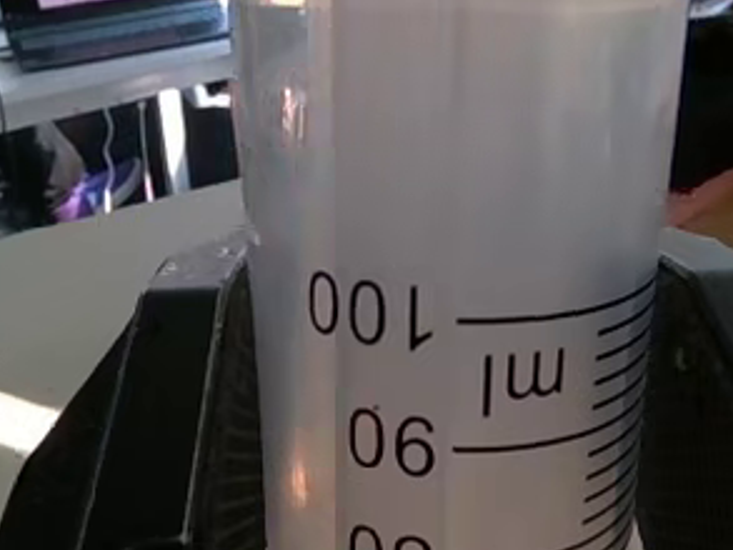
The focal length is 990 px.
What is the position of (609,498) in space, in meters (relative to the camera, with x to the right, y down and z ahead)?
(0.020, 0.018, 0.082)

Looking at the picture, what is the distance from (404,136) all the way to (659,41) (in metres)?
0.02

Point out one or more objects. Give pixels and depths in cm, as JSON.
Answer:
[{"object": "syringe", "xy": [464, 353], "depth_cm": 7.3}]

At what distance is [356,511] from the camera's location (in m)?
0.08

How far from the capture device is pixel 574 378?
75 mm

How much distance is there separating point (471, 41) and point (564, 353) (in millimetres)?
24

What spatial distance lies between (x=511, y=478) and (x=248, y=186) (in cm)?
3.1

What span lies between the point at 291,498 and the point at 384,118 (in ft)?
0.11

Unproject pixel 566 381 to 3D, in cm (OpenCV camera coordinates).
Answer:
(1.5, 0.8, 7.5)

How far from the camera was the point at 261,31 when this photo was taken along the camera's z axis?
0.07 m

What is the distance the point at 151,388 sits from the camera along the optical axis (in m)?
0.07

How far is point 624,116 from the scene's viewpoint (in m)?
0.07

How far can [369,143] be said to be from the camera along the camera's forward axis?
70 mm

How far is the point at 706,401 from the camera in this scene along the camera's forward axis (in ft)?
0.24

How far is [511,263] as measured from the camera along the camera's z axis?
0.07 meters
